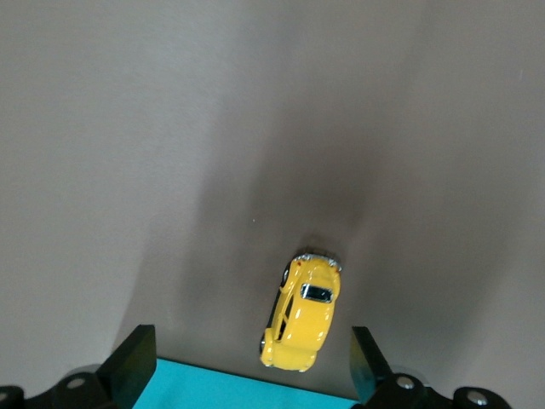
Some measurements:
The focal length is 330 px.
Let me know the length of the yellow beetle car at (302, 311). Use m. Approx. 0.102 m
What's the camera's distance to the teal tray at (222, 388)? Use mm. Approx. 281 mm
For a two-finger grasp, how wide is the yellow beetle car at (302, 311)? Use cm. Approx. 4.9 cm
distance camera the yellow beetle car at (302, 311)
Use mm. Approx. 256 mm
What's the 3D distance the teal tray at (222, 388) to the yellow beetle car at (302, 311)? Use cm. Approx. 10.2 cm
